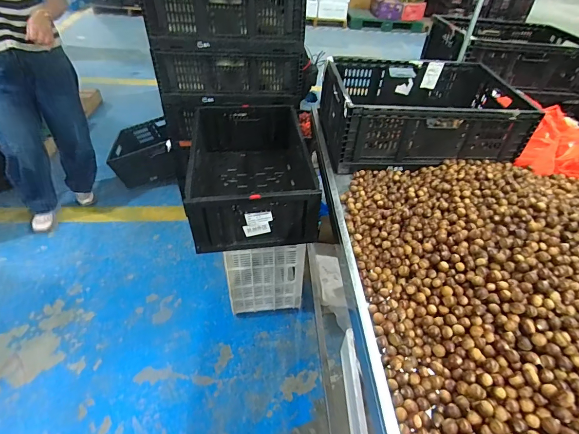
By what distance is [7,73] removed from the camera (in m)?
1.502

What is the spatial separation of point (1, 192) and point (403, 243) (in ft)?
7.232

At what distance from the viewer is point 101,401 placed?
1350mm

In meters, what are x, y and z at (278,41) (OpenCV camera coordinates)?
(-0.038, -0.660, 1.282)

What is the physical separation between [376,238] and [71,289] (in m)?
1.564

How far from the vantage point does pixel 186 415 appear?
130.4 centimetres

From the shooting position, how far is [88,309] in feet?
5.359

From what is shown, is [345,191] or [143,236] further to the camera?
[143,236]

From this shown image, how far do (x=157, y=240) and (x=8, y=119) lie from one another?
0.831 m

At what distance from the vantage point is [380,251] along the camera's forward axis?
79.1 cm

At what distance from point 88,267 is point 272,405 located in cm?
116.1

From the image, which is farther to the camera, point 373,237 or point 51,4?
point 51,4

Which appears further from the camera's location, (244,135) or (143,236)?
(143,236)

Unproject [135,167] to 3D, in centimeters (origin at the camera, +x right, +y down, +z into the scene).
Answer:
(-93.8, -30.8, 215.5)

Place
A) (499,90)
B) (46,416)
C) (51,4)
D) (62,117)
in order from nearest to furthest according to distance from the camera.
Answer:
(499,90)
(46,416)
(51,4)
(62,117)

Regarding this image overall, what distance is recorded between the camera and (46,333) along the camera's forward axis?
1.533 m

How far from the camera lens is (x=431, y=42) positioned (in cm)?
138.2

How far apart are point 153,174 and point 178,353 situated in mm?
1157

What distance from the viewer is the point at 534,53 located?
1199 mm

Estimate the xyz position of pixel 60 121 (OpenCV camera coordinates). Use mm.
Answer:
(-1108, -464, 1726)

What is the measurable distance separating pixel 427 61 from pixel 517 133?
0.397 meters

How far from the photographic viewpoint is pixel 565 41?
1279 mm

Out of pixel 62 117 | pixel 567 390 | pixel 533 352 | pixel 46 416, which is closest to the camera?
pixel 567 390
